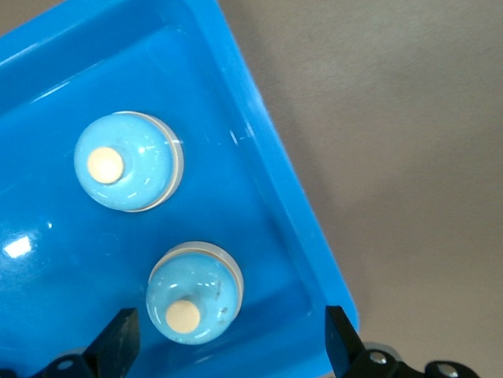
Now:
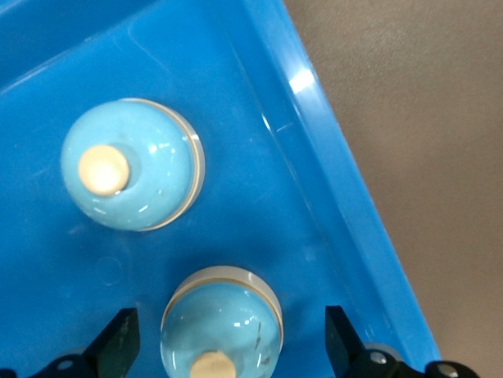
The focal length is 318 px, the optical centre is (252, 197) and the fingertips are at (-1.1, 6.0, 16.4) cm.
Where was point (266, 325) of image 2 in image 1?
[225, 284]
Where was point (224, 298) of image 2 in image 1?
[196, 263]
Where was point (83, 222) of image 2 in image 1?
[91, 203]
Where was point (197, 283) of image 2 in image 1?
[176, 252]
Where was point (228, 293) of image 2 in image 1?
[199, 260]
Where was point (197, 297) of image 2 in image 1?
[175, 262]
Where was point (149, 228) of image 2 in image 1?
[139, 209]
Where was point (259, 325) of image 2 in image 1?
[219, 283]
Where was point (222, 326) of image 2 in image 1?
[192, 283]
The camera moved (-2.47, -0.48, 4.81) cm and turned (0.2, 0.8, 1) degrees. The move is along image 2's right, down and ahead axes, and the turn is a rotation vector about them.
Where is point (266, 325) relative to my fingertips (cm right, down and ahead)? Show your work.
Same point in image 1: (225, 284)
Lens distortion: small
Corrected for the turn = (225, 284) rotated by (-0.2, -0.8, -1) degrees = (222, 286)
Shift in x = 222 − 266 = -44 px
Pixels from centre = 222 − 252 = -30 px
Depth = (focal length × move right − pixels from centre × move ahead) ÷ shift = (318 × (-2.47) − (-30) × 4.81) ÷ (-44) = (-785.46 − (-144.3)) ÷ (-44) = -641.16 ÷ (-44) = 14.6 cm
Right of the camera = (x − centre x) × depth ÷ focal length = (266 − 252) × 14.6 ÷ 318 = 0.6 cm
Down from the camera = (y − centre y) × depth ÷ focal length = (325 − 197) × 14.6 ÷ 318 = 5.9 cm
From the fingertips = (right, down, depth) − fingertips = (0.6, 5.9, 14.6) − (-1.1, 6.0, 16.4) = (1.7, -0.1, -1.8) cm
Between the fingers? yes
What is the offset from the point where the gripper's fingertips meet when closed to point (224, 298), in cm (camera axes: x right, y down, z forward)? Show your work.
Same point in image 1: (196, 263)
Lens distortion: small
Corrected for the turn = (196, 263) rotated by (-0.2, -0.8, -1) degrees = (193, 265)
Shift in y = 265 − 298 = -33 px
Pixels from centre = 265 − 197 = 68 px
Depth = (focal length × move down − pixels from centre × move ahead) ÷ shift = (318 × (-0.48) − 68 × 4.81) ÷ (-33) = (-152.64 − 327.08) ÷ (-33) = -479.72 ÷ (-33) = 14.5 cm
Right of the camera = (x − centre x) × depth ÷ focal length = (224 − 252) × 14.5 ÷ 318 = -1.3 cm
Down from the camera = (y − centre y) × depth ÷ focal length = (298 − 197) × 14.5 ÷ 318 = 4.6 cm
From the fingertips = (right, down, depth) − fingertips = (-1.3, 4.6, 14.5) − (-1.1, 6.0, 16.4) = (-0.2, -1.4, -1.9) cm
Between the fingers? maybe
